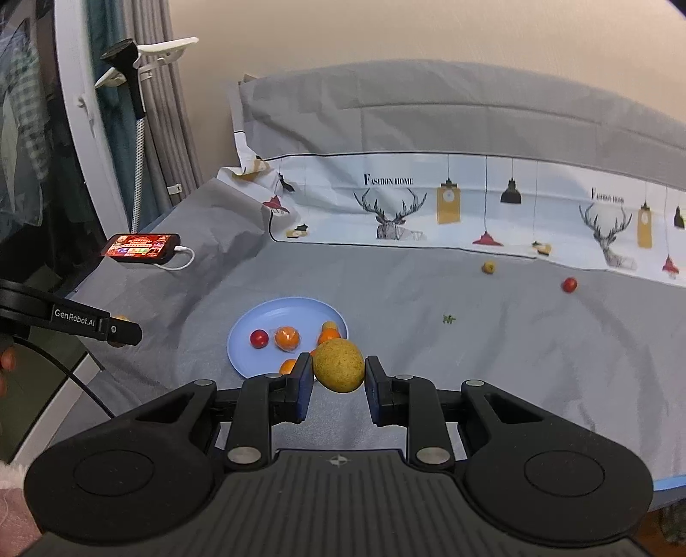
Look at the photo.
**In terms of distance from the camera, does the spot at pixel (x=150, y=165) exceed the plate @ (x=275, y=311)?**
yep

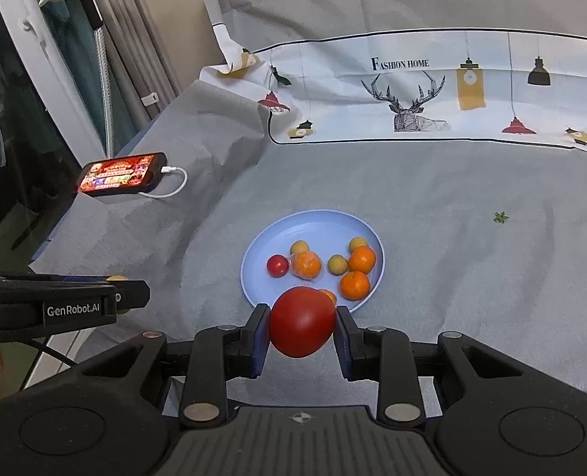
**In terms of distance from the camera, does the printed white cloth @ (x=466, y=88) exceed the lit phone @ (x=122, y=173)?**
yep

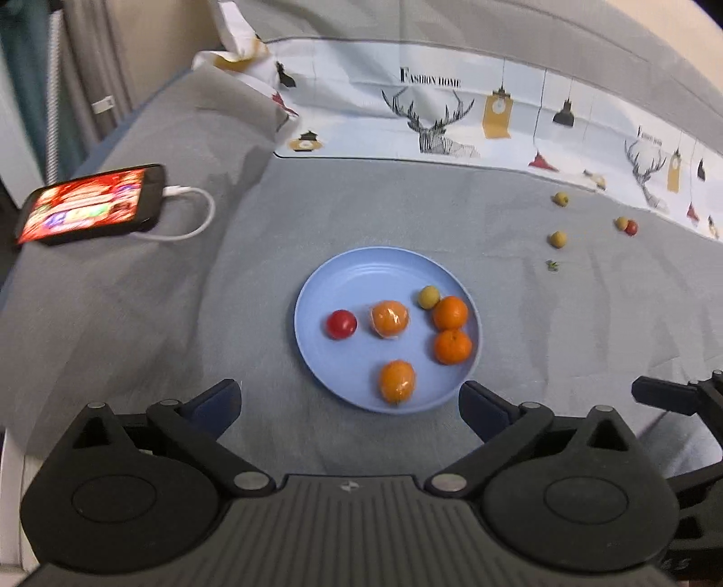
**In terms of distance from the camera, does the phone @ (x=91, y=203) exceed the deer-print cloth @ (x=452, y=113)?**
nope

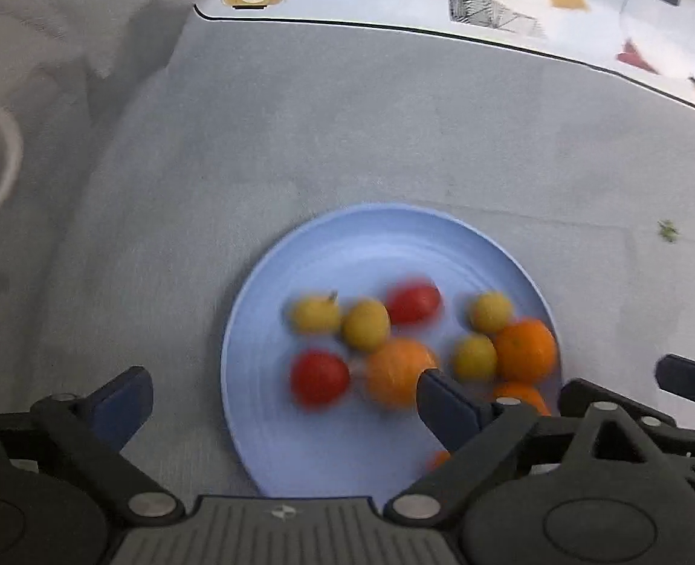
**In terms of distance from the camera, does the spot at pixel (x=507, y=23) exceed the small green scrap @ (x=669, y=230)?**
yep

